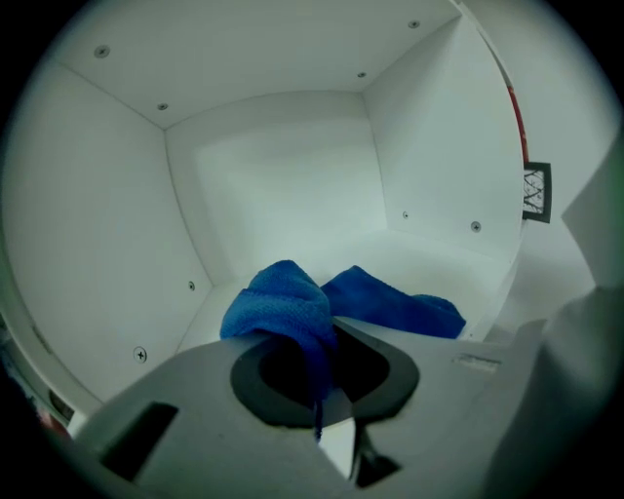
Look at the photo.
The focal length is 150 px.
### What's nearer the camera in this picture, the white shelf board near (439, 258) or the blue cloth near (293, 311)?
The blue cloth.

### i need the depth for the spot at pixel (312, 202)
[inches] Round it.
Approx. 10 inches.

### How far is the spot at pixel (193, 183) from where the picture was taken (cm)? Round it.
Approx. 20 centimeters.

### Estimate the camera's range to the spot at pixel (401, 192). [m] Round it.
Approx. 0.25 meters.

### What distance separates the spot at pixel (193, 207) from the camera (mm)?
Approx. 206 millimeters.

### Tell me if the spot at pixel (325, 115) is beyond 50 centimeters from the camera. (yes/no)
No.

